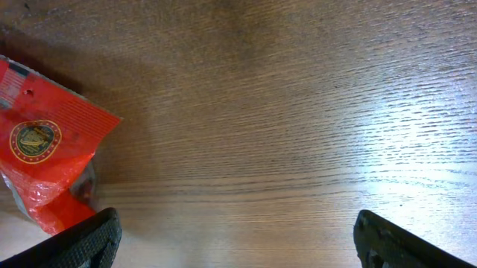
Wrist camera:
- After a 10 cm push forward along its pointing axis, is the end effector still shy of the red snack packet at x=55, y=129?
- no
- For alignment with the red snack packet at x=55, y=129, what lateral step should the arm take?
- left: 11.5 cm
